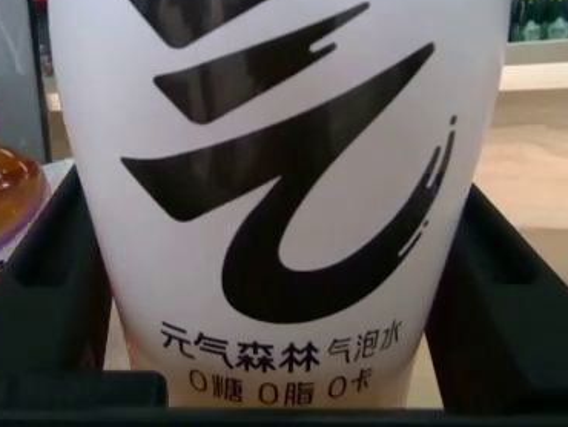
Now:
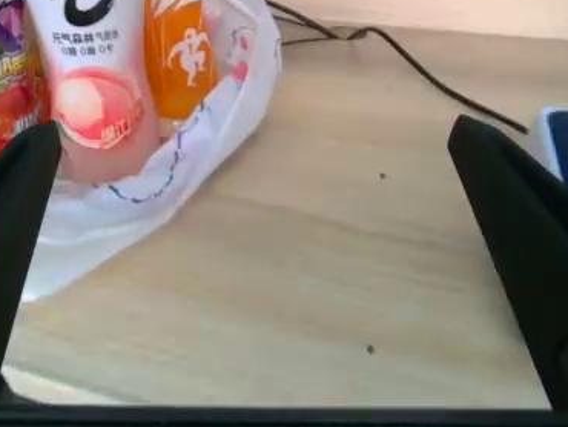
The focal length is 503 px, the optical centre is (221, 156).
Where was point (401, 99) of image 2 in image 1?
hidden
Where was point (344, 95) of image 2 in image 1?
hidden
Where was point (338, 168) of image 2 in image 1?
out of view
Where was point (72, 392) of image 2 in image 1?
out of view
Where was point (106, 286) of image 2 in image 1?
out of view
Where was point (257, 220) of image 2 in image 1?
out of view
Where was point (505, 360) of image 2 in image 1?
out of view
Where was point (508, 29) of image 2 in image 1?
out of view
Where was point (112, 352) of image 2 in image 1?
out of view
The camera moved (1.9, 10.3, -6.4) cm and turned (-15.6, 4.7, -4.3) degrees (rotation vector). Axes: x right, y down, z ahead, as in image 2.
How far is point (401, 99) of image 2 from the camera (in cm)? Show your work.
Match in image 1: hidden, so can't triangulate
Depth ≈ 43.9 cm
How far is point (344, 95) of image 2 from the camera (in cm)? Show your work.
Match in image 1: hidden, so can't triangulate
Depth ≈ 44.5 cm
